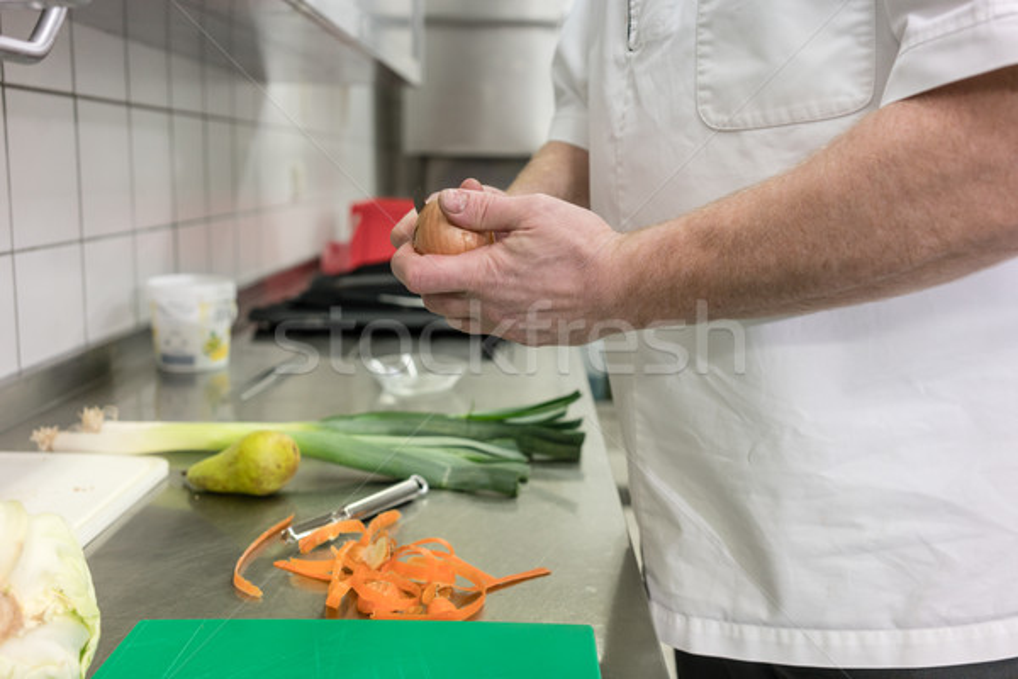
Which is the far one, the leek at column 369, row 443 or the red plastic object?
The red plastic object.
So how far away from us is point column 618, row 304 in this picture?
92.2 cm.
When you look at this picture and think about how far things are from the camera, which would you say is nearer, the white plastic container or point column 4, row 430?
Point column 4, row 430.
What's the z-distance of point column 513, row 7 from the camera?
251.4 cm.
